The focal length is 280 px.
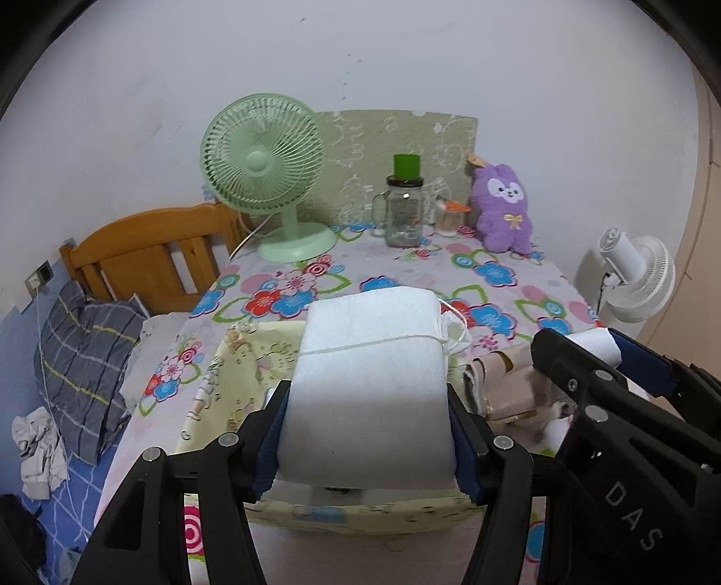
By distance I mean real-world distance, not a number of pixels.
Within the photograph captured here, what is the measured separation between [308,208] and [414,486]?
656mm

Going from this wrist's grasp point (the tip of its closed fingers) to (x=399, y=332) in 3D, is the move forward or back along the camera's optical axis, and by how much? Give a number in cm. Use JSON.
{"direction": "back", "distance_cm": 1.8}

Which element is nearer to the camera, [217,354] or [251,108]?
[217,354]

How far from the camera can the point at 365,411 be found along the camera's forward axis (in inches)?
3.68

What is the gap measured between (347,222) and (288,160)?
11.85 inches

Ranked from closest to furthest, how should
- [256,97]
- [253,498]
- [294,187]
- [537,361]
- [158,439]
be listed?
[253,498]
[537,361]
[158,439]
[256,97]
[294,187]

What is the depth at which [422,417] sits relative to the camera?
0.090 meters

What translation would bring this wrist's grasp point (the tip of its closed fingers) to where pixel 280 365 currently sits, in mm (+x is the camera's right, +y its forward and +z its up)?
(-79, 122, -13)

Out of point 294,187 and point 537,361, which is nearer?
point 537,361

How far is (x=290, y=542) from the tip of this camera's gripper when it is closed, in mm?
167

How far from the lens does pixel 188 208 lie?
585 mm

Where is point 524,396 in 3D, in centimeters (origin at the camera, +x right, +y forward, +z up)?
(6.5, 9.5, -3.3)

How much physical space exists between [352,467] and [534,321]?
38.4 centimetres

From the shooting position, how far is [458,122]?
49.0 centimetres

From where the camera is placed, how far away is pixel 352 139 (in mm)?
530

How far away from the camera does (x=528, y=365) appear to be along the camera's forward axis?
0.328 ft

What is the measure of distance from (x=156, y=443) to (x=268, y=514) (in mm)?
221

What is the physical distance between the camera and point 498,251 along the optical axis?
0.528 meters

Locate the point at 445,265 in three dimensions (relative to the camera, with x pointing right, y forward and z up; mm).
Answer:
(152, 490, 91)

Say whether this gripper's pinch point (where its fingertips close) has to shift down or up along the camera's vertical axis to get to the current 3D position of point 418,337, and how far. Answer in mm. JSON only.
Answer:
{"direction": "up", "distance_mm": 25}

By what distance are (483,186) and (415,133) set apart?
19.3cm

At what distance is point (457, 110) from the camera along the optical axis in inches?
18.57

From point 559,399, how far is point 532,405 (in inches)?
0.53

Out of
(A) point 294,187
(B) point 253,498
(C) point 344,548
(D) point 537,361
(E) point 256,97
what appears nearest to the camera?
(B) point 253,498

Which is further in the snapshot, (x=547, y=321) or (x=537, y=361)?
(x=547, y=321)

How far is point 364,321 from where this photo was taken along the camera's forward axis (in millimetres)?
120

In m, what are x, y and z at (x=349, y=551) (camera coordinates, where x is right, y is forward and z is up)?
(-0.011, 0.161, -0.188)
